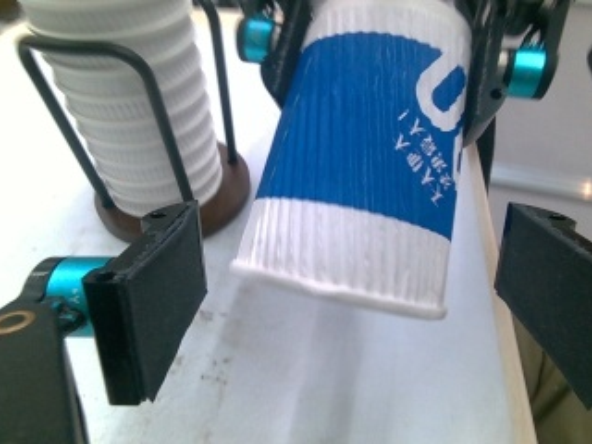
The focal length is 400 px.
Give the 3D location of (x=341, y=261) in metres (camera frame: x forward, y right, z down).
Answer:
(0.099, 0.011, 0.010)

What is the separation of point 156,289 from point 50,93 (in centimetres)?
18.6

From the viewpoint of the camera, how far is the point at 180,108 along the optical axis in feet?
0.718

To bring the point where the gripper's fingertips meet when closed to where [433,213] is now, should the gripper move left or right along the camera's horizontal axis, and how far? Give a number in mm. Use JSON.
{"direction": "right", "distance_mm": 22}

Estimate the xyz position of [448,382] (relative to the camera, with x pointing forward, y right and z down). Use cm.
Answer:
(20.0, 7.8, 8.1)

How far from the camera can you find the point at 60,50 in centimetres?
18.1

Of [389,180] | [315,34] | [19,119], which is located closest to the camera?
[389,180]

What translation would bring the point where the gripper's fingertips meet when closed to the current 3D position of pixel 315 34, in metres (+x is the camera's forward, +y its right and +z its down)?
(0.015, -0.009, -0.066)

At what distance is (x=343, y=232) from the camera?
3.97 inches

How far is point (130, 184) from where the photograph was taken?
0.244 metres

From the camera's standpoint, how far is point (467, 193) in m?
0.295

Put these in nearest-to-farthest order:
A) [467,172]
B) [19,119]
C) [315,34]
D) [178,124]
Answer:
[315,34], [178,124], [467,172], [19,119]

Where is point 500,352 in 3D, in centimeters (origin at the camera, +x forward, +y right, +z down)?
(20.9, 11.0, 7.0)

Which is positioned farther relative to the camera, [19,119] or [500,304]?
[19,119]

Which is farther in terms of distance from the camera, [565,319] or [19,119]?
[19,119]

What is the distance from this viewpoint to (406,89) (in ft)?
0.367

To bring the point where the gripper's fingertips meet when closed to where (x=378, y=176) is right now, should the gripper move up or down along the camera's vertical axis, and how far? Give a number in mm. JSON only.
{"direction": "up", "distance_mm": 18}

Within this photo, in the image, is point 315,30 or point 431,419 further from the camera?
point 431,419

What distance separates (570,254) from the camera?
0.256 feet

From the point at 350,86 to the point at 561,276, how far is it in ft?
0.237

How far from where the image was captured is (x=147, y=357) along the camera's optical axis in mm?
76

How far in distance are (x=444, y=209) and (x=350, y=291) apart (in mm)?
36

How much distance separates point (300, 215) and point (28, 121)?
1.204 ft

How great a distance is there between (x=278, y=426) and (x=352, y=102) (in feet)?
0.498

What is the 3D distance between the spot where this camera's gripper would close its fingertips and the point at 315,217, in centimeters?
1.5

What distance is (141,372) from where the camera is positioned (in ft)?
0.245

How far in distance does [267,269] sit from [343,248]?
0.020m
